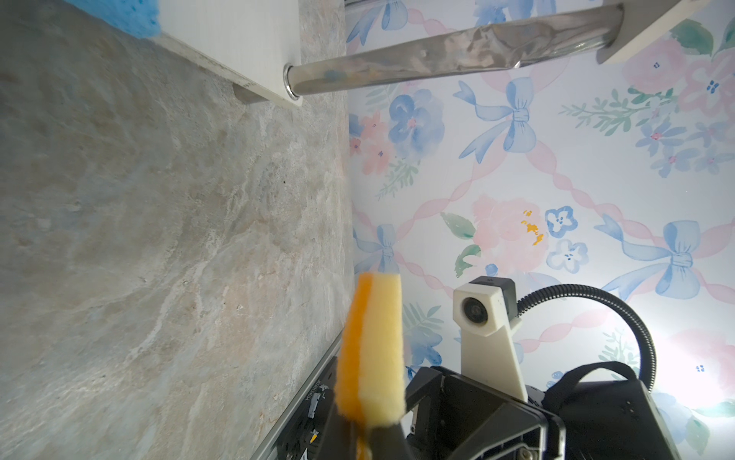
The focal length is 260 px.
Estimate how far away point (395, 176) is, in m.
0.657
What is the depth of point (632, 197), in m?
0.506
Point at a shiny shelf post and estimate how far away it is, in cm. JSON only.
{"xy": [437, 56], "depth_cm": 22.2}
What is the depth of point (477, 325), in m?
0.198
